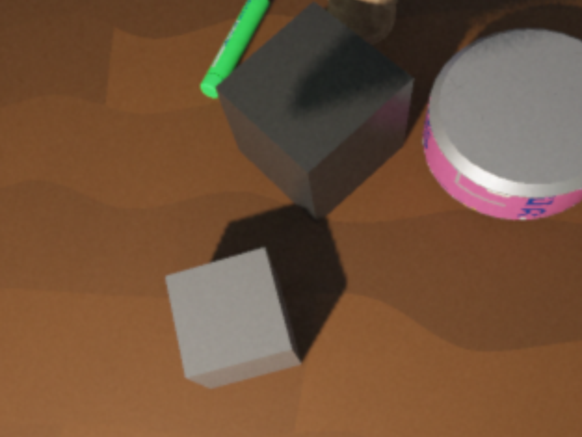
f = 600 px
Prompt: How far away from the viewer does the marker @ <240, 36> sit?
Response: 33.6 centimeters

Prompt: How far apart are the cube @ <231, 320> and the marker @ <240, 36> in real space, point to point?
Response: 16.9 centimeters

Prompt: Say the depth of the can @ <527, 123>.
Response: 27.3 centimeters

Prompt: please estimate depth for point <573, 376>
Response: 26.7 centimeters

Prompt: Along the viewing direction, how far away is point <465, 23>?
Response: 33.6 centimeters

